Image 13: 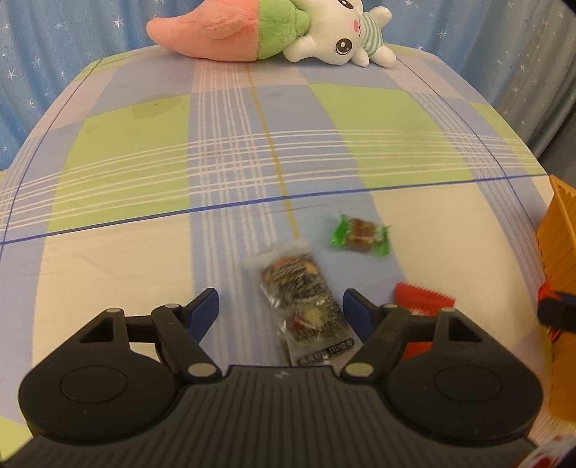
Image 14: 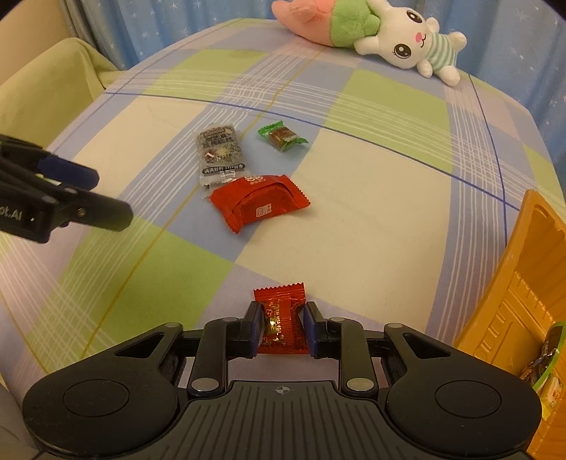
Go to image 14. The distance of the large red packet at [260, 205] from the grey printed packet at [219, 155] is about 0.06 m.
